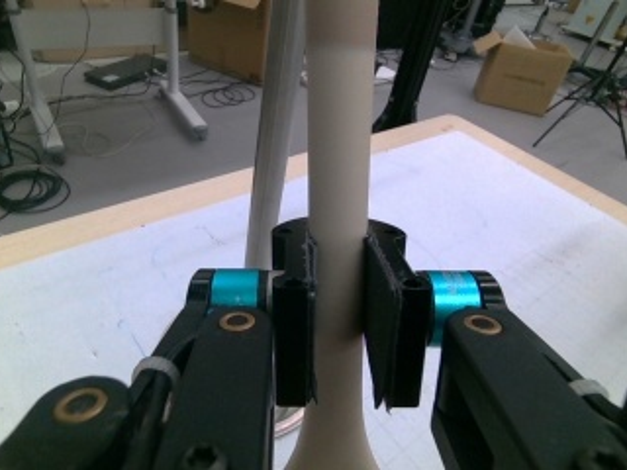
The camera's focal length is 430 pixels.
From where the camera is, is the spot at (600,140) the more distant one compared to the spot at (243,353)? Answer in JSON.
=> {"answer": true}
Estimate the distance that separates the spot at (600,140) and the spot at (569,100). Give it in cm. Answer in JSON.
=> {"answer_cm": 49.4}
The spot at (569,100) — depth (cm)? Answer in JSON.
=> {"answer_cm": 306.7}
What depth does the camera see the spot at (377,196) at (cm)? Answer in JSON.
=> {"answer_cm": 58.9}
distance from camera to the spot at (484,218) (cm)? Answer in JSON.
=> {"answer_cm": 59.6}
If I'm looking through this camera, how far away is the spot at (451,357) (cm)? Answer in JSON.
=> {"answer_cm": 7.1}
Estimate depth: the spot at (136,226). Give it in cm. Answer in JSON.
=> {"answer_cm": 47.3}
